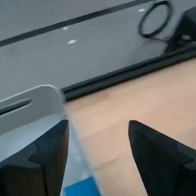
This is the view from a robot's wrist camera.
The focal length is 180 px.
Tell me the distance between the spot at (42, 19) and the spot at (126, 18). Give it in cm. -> 77 cm
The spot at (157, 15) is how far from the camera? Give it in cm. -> 155 cm
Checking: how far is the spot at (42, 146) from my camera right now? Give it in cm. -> 7 cm
